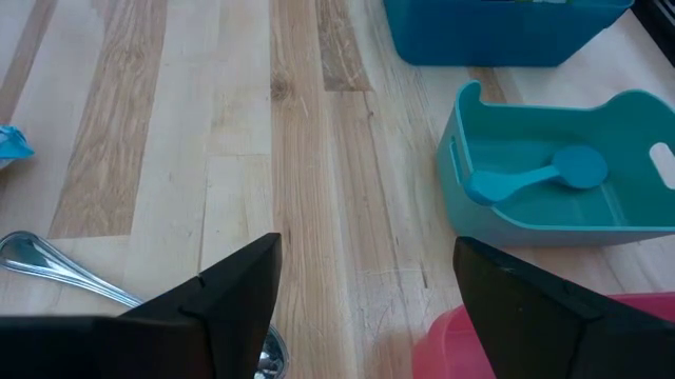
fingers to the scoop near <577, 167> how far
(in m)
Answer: ~0.227 metres.
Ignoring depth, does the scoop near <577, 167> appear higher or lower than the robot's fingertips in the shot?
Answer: Higher.
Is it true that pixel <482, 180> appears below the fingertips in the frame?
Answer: No.
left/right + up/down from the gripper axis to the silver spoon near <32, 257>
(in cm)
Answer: Left by 18.6 centimetres, then down by 4.9 centimetres.
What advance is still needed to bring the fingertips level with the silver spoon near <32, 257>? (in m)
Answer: ~0.073 metres.
